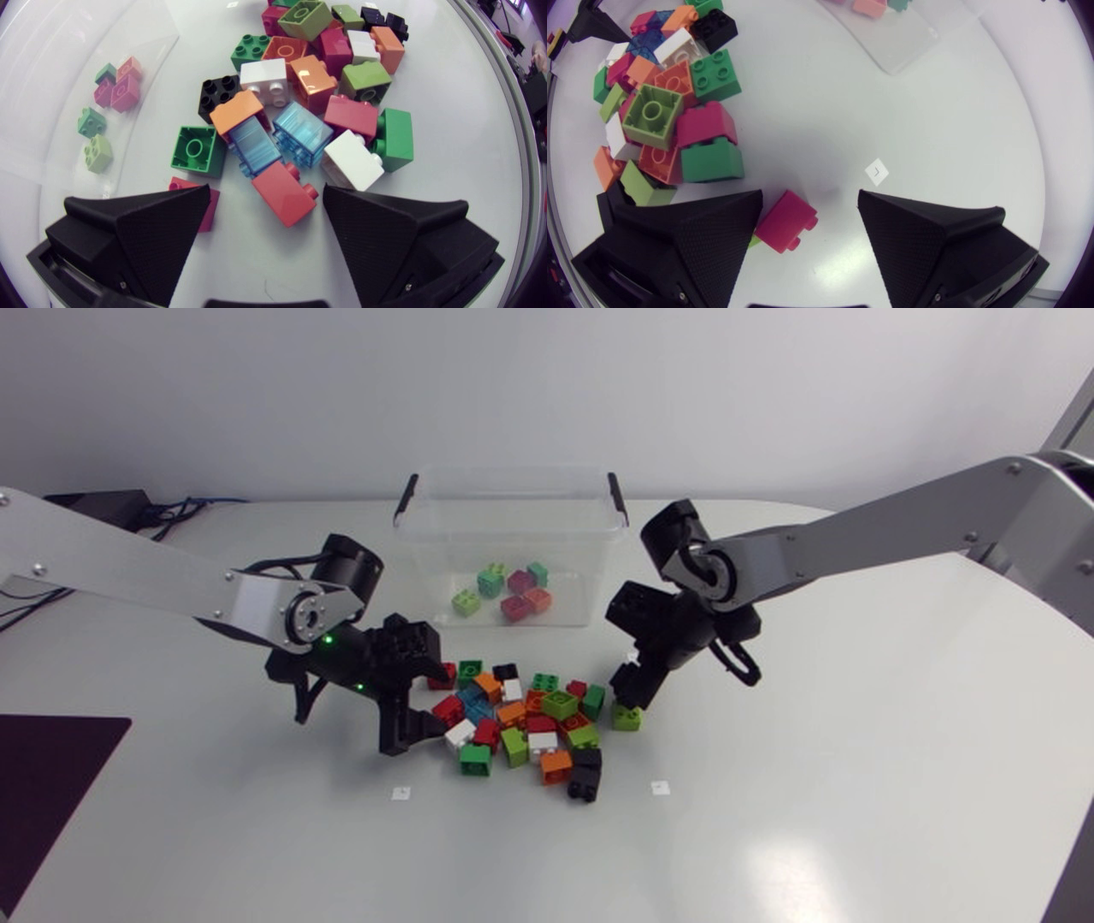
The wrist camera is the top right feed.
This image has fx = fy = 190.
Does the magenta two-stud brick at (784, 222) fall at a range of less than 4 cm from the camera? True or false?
false
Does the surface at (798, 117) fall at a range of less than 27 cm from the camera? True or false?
true
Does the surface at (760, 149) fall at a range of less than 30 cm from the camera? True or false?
true
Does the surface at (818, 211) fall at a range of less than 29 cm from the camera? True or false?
true
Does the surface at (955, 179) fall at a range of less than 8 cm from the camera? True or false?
false
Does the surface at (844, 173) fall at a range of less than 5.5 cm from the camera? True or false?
false
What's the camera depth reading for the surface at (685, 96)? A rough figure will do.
approx. 11 cm
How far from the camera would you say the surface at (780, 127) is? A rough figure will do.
approx. 14 cm
